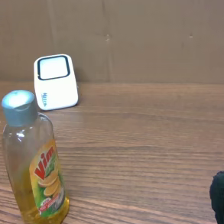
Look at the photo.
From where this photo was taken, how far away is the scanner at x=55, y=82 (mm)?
534
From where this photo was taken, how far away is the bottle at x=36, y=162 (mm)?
243
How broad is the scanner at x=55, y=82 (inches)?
4
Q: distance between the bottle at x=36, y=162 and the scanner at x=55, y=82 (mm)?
306
